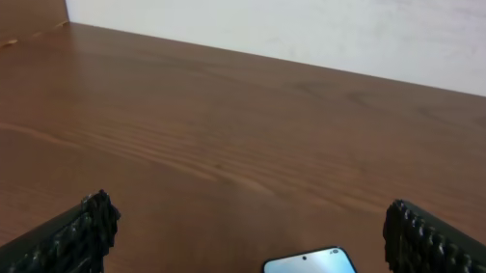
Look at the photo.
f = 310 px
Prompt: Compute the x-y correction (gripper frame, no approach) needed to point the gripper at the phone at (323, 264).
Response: Go 5.9 cm to the right and 15.0 cm down.

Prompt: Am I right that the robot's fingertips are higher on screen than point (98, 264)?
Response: Yes.

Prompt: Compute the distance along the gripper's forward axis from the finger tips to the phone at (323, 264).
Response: Roughly 9.7 cm.

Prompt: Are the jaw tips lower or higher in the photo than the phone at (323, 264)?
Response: The jaw tips are higher in the photo.

